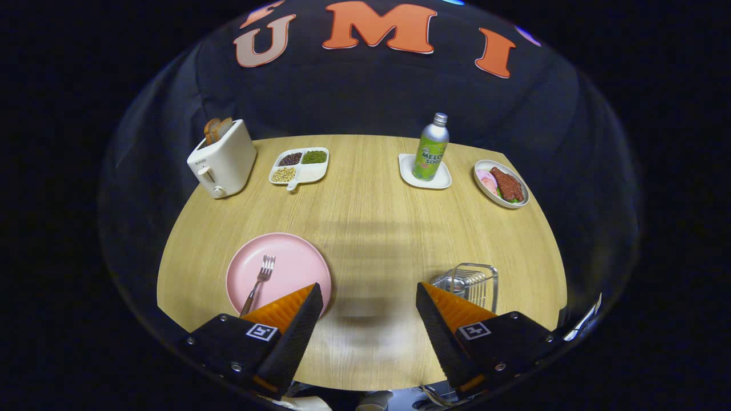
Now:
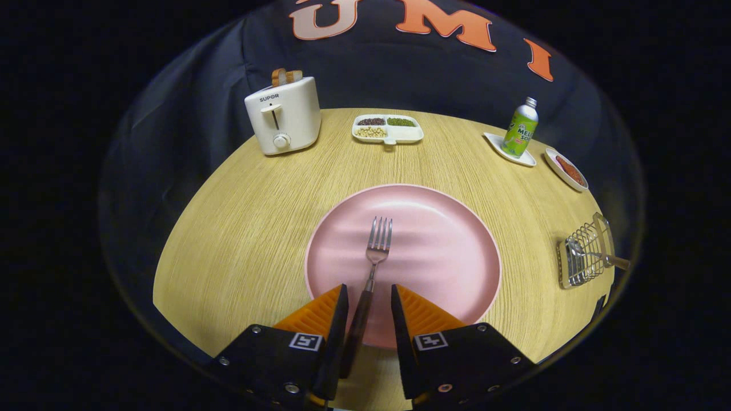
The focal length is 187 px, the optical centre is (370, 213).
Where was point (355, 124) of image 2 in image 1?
[275, 165]
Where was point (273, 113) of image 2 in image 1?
[207, 172]
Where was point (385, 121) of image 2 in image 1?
[301, 157]
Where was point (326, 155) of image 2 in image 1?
[250, 199]
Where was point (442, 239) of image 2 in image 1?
[303, 272]
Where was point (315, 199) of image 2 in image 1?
[238, 239]
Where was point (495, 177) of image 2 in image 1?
[382, 210]
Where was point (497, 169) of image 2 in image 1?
[390, 200]
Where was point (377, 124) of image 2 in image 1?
[293, 163]
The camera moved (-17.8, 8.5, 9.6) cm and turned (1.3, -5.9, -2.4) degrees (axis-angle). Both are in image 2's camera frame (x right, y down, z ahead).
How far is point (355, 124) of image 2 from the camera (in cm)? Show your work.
Match in image 1: (275, 165)
Lens distortion: too large to triangulate
Depth ≈ 40.5 cm
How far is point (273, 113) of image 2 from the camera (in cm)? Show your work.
Match in image 1: (207, 172)
Lens distortion: too large to triangulate
Depth ≈ 25.6 cm
